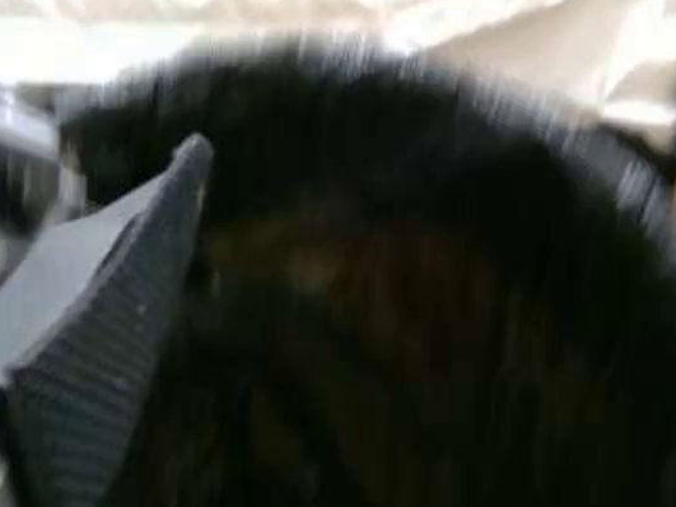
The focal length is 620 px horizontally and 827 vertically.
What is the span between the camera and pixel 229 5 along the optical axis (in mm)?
614

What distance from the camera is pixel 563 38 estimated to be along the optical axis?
883 millimetres

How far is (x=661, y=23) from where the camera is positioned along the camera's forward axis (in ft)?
3.270

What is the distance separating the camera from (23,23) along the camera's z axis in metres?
0.554

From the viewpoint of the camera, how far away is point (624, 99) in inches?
38.38

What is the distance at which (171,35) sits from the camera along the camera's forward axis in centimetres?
60.8

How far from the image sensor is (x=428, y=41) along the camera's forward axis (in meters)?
0.726

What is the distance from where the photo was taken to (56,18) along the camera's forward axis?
56.3 centimetres
